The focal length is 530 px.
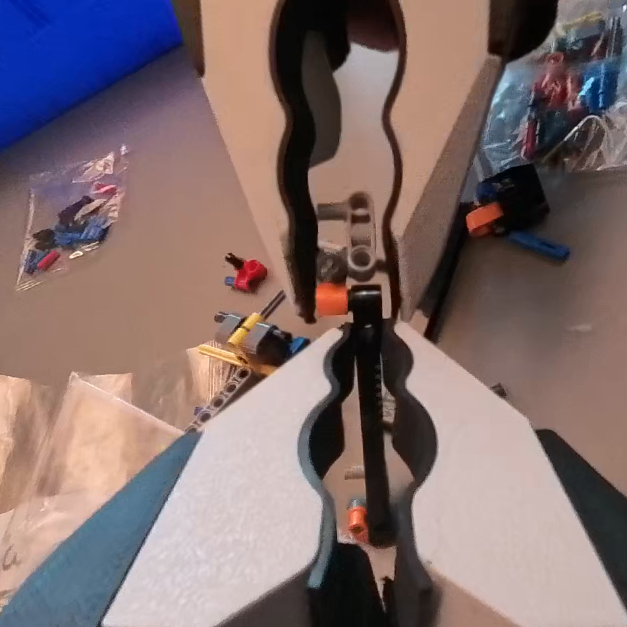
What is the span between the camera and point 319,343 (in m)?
0.12

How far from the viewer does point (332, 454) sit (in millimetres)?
106

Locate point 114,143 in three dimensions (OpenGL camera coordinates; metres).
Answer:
(-0.129, 0.108, -0.394)

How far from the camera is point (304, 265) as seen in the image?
0.483 feet

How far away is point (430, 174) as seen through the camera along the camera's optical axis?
0.13 m

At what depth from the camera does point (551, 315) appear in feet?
0.63

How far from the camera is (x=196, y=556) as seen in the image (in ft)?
0.23

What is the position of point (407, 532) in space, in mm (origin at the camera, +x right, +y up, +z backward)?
(14, -32, -71)

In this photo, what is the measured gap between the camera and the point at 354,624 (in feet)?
0.53

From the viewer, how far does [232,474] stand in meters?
0.08

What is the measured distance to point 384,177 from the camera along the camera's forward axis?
263 mm
